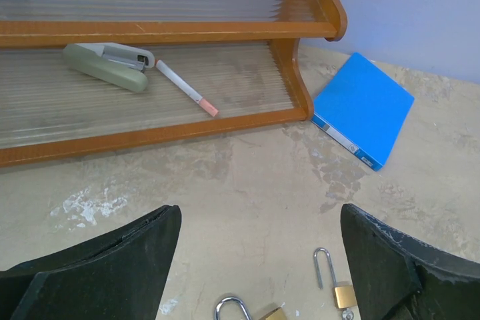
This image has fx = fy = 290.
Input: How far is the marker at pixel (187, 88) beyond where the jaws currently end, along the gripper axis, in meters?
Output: The approach depth from the fingertips to the marker at pixel (187, 88) is about 0.276 meters.
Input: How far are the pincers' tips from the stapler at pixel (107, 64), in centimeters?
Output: Measured at the fingertips, my distance to the stapler at pixel (107, 64) is 34.4 centimeters.
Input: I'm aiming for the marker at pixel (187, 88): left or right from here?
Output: To reach the marker at pixel (187, 88), the hand has to go left.
